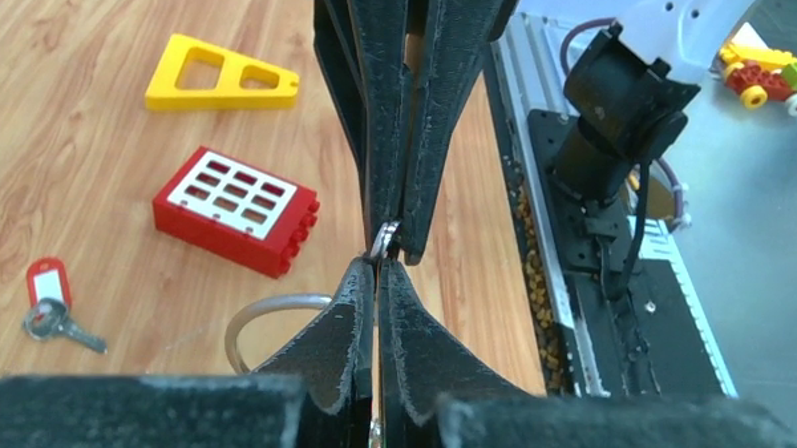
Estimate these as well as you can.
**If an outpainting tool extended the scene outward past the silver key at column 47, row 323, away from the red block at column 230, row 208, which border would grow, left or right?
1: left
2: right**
1

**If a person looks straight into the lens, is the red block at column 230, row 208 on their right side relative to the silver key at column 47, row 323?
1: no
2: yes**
1

